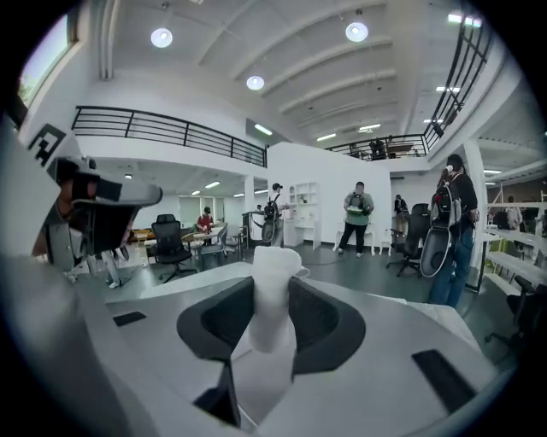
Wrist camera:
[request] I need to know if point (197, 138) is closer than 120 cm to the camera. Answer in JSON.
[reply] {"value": false}
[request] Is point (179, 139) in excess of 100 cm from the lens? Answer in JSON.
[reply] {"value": true}
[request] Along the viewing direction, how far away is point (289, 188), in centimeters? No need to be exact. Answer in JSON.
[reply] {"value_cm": 403}
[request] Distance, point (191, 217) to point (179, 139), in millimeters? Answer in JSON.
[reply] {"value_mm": 6421}
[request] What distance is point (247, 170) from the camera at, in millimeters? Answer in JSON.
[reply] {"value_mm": 4071}
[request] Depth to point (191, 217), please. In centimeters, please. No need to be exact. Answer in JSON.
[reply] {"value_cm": 784}
